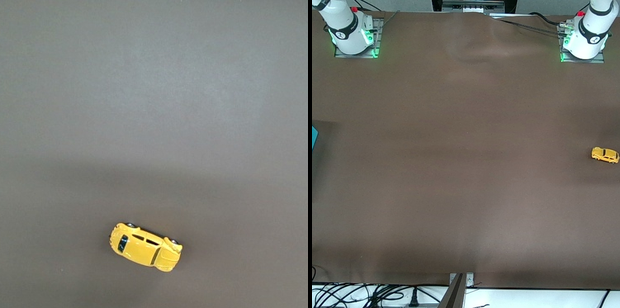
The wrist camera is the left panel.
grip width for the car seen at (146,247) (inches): 1.8
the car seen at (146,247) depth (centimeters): 44.8
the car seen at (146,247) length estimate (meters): 0.106
